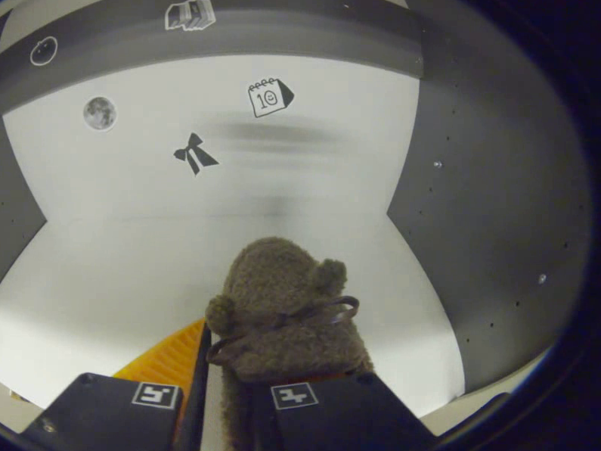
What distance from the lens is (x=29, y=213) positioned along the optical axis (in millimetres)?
164

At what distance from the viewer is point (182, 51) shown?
0.140 metres

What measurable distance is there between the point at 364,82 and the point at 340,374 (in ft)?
0.867

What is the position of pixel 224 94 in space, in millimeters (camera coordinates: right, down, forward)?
(-60, -137, 184)

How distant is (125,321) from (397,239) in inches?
12.21

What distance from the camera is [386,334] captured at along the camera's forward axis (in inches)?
7.36

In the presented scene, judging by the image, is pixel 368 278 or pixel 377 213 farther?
pixel 377 213

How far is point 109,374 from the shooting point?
0.337ft

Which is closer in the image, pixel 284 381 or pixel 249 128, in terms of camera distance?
pixel 284 381

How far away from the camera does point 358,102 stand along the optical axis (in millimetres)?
216

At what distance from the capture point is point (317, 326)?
0.101m

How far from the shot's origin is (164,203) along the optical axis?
24.6cm

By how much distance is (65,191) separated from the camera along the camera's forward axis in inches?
7.40

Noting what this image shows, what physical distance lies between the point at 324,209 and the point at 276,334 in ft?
0.739

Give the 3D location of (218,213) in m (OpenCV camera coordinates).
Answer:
(-0.096, -0.017, 0.274)

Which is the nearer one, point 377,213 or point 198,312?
point 198,312

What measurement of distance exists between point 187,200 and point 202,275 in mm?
105

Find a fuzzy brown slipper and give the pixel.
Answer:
(284, 303)
